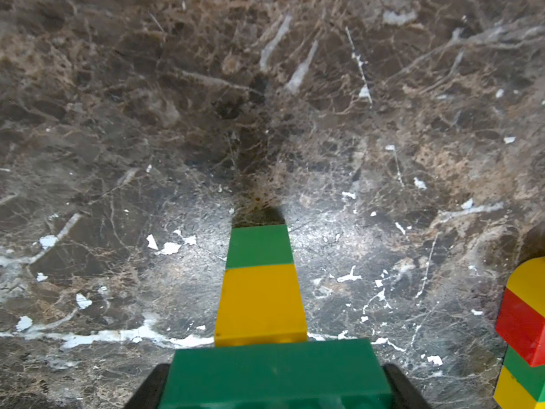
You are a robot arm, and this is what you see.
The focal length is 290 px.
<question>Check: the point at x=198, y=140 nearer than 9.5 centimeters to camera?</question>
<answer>no</answer>
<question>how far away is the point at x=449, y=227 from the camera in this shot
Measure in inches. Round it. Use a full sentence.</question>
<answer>In camera coordinates, the point at x=449, y=227 has a depth of 7 inches.</answer>
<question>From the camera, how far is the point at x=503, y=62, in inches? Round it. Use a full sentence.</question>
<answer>The point at x=503, y=62 has a depth from the camera of 6 inches.</answer>
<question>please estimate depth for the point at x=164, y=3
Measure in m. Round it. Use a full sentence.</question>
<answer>Measured from the camera, the point at x=164, y=3 is 0.13 meters away.</answer>
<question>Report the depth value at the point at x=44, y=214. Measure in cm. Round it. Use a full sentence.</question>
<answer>From the viewpoint of this photo, the point at x=44, y=214 is 15 centimeters away.</answer>
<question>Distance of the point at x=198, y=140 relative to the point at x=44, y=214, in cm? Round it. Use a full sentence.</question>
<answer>The actual distance between the point at x=44, y=214 and the point at x=198, y=140 is close to 9 centimeters.</answer>
